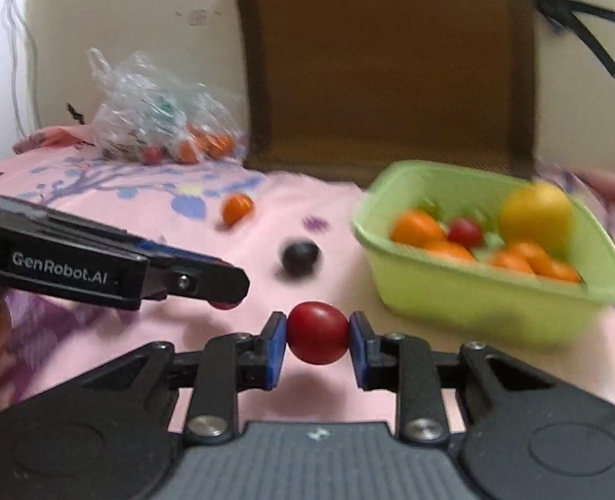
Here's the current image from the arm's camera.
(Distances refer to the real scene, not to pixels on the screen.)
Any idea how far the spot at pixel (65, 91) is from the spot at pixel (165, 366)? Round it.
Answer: 81 cm
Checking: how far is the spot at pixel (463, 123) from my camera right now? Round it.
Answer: 39 cm
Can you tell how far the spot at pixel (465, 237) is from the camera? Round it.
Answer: 25 cm
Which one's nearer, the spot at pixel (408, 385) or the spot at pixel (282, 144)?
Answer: the spot at pixel (408, 385)
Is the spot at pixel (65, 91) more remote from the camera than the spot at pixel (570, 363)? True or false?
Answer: true
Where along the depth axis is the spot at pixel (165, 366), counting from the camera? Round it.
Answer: 8 cm
